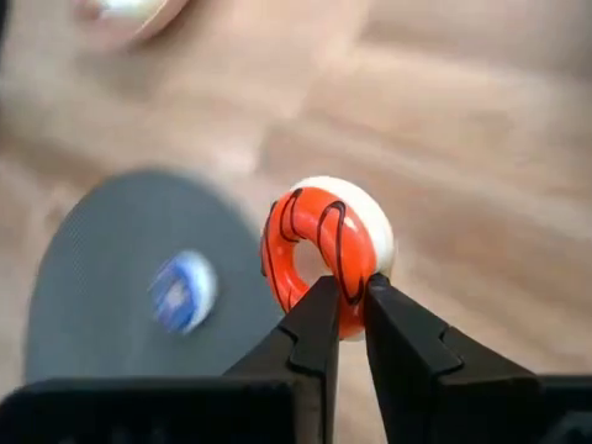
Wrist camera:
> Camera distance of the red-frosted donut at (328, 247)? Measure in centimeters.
10.7
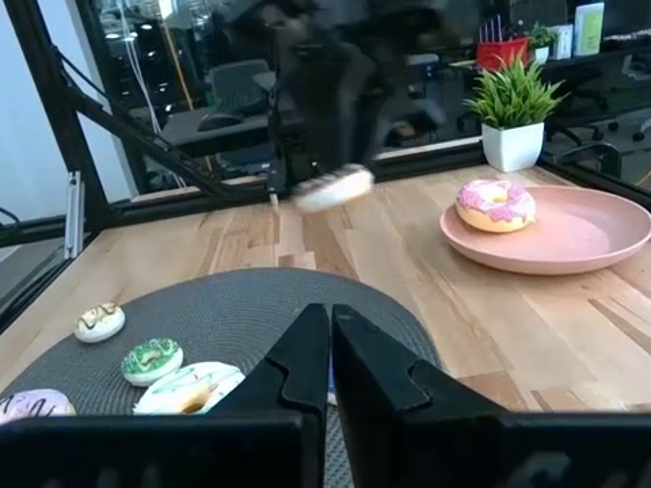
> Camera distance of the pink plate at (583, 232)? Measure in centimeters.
48.8
